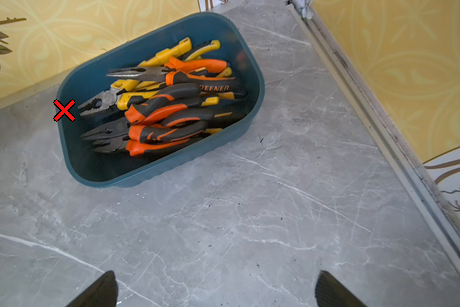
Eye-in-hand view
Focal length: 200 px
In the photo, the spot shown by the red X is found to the left of the gripper.
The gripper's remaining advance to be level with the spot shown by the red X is 20 cm.
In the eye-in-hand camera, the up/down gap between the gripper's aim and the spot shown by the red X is 3 cm up.
